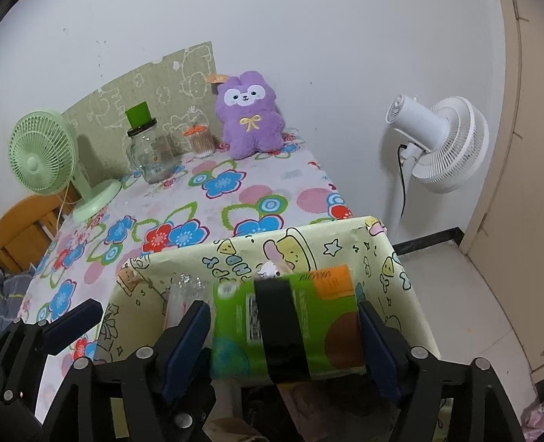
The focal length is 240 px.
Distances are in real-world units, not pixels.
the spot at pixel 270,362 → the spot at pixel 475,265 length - 1353 mm
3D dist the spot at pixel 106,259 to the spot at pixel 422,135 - 717 mm
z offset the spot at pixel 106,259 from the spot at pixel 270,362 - 240 mm
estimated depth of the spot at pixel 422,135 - 473 mm
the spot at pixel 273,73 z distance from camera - 517 mm
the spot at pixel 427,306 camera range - 850 mm
